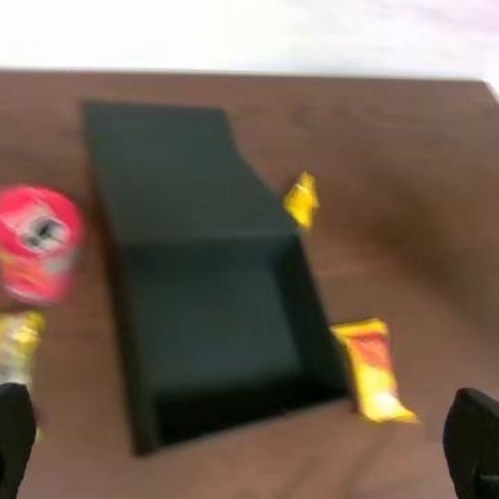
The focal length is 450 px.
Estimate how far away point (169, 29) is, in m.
0.596
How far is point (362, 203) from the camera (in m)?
0.665
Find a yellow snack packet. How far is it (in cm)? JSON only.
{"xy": [363, 337], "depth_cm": 52.7}
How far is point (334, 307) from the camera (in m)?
0.563
